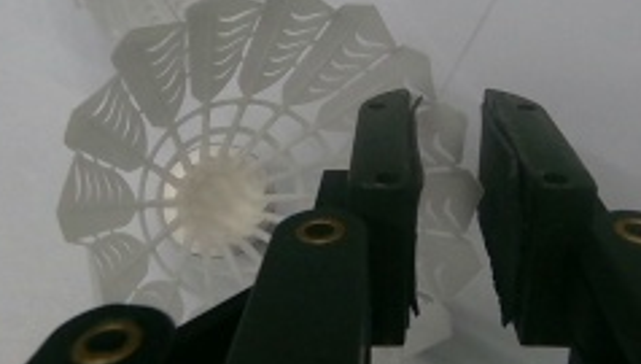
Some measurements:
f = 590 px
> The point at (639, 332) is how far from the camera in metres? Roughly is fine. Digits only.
0.06
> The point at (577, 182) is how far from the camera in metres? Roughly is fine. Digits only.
0.07
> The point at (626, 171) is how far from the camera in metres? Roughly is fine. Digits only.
0.14
